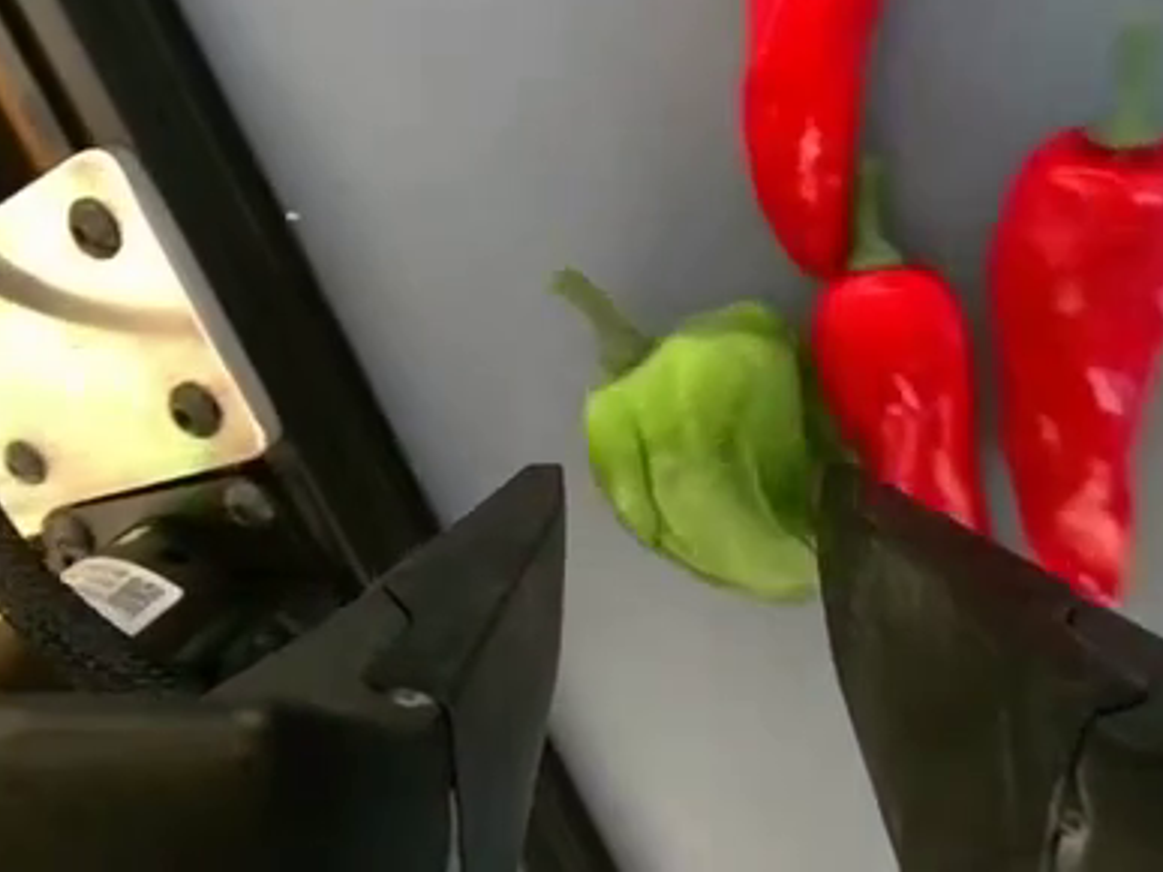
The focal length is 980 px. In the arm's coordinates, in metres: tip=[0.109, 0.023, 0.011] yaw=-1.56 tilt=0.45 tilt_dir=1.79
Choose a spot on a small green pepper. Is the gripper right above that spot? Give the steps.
Small green pepper: at (713, 434)
Spot straight below the gripper: (698, 458)
Offset right in the picture: about 0.002 m
Offset up in the picture: about 0.003 m
Picture right, in the arm's axes = (cos(yaw), sin(yaw)) = (cos(-1.56), sin(-1.56)) = (0.011, -1.000)
Picture up, in the arm's axes = (-sin(yaw), cos(yaw)) = (1.000, 0.011)
Move = offset right * picture right + offset up * picture up = 0.002 * (0.011, -1.000) + 0.003 * (1.000, 0.011) = (0.003, -0.002) m
Goal = tip + move = (0.109, 0.023) + (0.003, -0.002) = (0.112, 0.021) m
Length of the move = sqrt(0.003^2 + (-0.002)^2) = 0.004 m
Lined up (within 0.02 m)? 0.004 < 0.02, so yes
